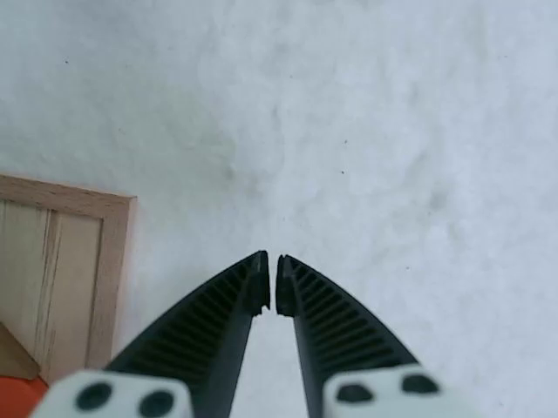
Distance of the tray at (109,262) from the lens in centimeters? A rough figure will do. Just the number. 16
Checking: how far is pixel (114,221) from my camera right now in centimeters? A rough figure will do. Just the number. 16
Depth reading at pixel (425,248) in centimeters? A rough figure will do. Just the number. 17
